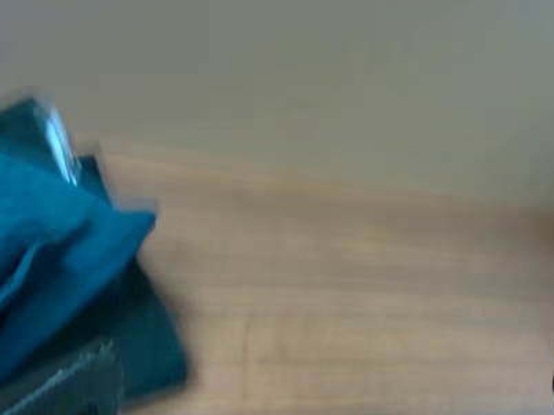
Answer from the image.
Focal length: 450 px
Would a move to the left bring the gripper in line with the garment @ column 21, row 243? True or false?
true
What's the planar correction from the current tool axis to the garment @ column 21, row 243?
204mm left, 75mm down
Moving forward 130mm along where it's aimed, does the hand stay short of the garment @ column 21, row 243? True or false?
true
